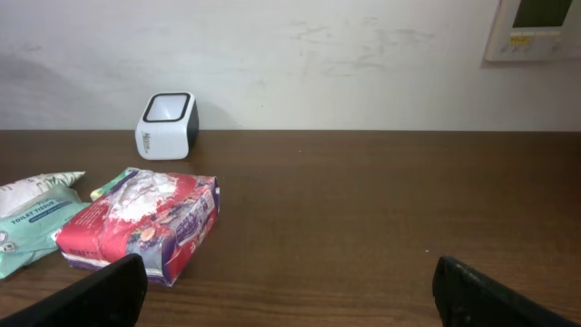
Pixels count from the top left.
<question>Along the approach direction, how far must the gripper still advance to reach the packet seen at [41, 216], in cm?</question>
<answer>19.7</answer>
<question>Determine if the packet seen at [41, 216] is positioned left of the end effector. True or false?</question>
<answer>True.</answer>
